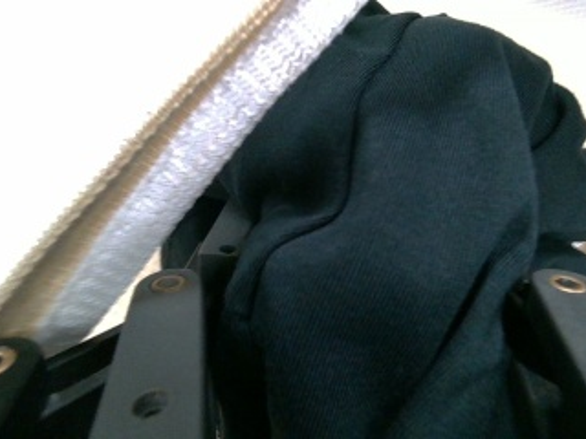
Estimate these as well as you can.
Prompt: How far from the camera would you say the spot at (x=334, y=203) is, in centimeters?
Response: Roughly 7.6 centimeters

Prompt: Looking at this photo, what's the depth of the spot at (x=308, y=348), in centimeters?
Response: Roughly 6.7 centimeters

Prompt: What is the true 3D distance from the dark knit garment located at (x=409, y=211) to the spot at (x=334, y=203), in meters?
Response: Roughly 0.015 meters

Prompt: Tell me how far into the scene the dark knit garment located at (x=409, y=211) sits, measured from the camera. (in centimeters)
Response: Roughly 6.9 centimeters

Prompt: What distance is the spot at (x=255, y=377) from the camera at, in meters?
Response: Roughly 0.075 meters

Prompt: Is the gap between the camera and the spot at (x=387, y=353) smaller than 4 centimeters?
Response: No

